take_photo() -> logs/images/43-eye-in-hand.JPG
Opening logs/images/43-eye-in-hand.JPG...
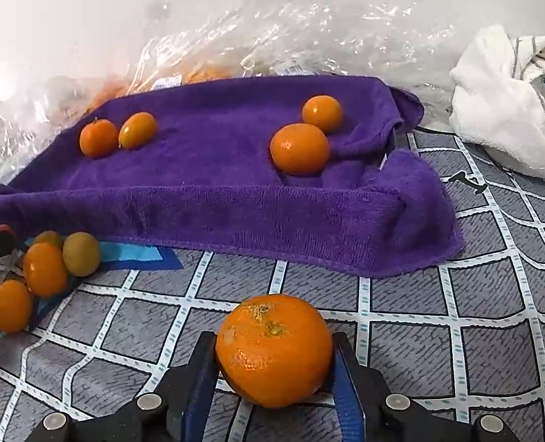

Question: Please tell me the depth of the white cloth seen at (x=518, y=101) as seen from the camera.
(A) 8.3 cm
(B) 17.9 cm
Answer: (B)

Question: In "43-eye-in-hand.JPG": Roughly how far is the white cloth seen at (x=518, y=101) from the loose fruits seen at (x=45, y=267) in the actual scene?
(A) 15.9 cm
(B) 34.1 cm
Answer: (B)

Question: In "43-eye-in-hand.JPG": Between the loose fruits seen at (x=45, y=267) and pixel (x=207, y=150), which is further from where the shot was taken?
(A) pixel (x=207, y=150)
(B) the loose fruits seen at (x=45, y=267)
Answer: (A)

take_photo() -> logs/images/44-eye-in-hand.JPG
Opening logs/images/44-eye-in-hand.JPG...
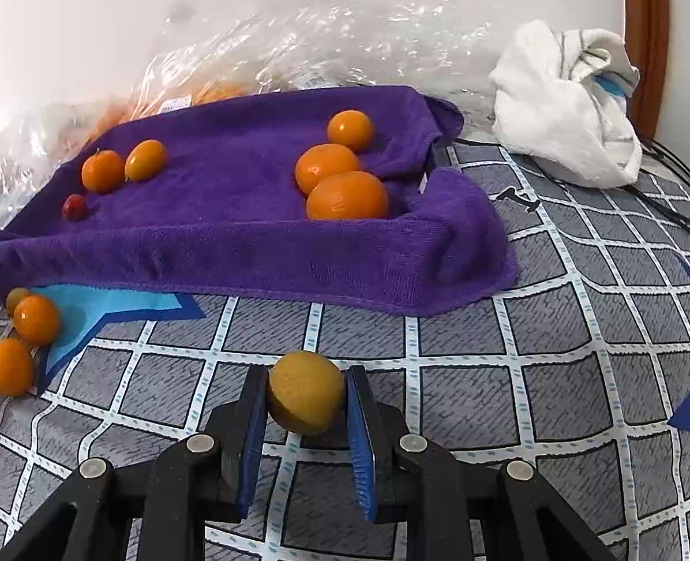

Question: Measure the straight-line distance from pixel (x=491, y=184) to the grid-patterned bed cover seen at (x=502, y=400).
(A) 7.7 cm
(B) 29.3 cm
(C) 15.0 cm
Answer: (C)

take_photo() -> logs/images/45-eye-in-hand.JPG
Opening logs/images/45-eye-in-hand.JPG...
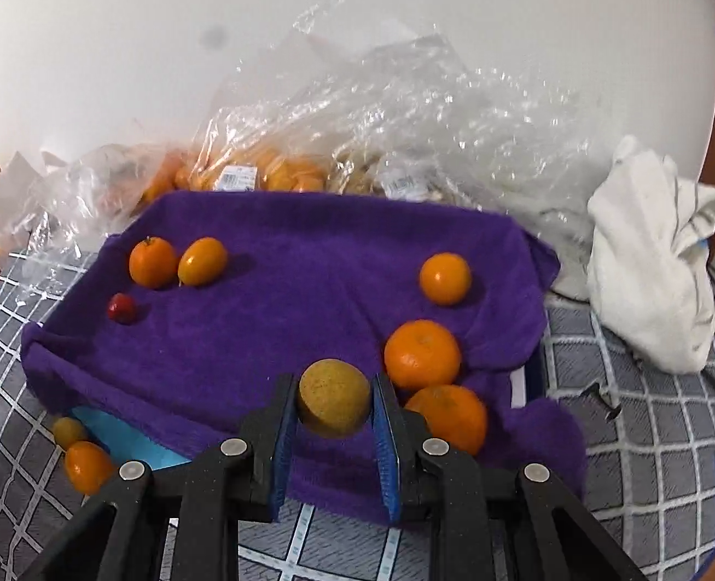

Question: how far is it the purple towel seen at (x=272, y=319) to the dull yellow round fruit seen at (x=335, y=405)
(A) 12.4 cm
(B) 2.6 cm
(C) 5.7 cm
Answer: (A)

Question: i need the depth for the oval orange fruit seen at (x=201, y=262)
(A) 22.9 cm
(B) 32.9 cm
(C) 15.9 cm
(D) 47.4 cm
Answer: (A)

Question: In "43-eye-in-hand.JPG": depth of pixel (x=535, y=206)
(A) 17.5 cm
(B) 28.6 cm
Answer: (A)

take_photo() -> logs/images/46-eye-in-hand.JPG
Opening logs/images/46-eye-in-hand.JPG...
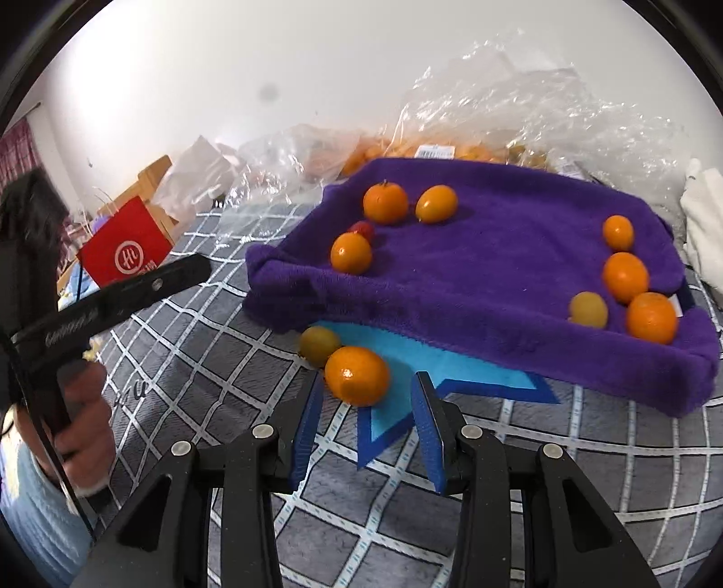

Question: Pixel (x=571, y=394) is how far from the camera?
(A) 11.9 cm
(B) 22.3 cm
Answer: (A)

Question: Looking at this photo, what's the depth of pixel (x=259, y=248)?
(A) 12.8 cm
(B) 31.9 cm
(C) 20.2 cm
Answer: (C)

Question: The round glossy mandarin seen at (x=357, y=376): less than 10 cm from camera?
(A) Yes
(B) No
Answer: (B)

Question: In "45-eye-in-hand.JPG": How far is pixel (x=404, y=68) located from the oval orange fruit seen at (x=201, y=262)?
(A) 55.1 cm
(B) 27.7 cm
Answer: (B)

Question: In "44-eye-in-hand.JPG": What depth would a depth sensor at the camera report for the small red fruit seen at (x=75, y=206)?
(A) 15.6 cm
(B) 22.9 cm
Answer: (B)

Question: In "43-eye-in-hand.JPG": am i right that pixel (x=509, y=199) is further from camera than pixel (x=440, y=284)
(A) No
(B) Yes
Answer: (B)

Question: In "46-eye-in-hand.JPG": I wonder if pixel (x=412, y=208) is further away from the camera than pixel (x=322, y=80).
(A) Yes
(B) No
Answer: (B)

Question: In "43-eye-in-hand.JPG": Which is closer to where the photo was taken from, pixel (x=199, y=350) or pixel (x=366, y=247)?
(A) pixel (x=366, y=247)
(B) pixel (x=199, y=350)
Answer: (B)

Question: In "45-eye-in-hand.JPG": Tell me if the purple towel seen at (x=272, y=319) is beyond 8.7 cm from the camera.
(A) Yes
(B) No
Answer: (A)

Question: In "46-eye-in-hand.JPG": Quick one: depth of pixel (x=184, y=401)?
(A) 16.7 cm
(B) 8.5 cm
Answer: (A)

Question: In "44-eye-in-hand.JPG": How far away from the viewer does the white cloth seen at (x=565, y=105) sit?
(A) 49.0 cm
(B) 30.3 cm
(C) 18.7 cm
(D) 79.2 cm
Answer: (C)

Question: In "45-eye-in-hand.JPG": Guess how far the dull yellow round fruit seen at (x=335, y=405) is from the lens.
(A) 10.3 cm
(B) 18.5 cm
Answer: (A)

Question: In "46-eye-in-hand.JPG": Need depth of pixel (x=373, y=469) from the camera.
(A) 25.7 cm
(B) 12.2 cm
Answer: (B)

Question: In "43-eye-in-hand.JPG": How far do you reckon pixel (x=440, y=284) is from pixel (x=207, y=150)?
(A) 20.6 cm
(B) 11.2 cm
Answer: (A)

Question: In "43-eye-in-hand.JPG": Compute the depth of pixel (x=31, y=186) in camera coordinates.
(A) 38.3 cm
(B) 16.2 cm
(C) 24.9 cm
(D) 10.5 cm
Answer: (C)

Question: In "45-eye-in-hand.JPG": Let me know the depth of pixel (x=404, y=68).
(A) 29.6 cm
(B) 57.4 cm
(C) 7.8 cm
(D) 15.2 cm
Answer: (A)

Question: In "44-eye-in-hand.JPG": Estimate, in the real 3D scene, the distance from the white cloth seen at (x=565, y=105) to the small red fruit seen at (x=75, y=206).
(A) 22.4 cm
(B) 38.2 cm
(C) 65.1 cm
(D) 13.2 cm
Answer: (B)

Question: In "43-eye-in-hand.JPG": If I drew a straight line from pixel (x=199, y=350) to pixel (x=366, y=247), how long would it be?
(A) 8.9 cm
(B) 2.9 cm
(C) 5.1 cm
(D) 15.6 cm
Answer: (A)

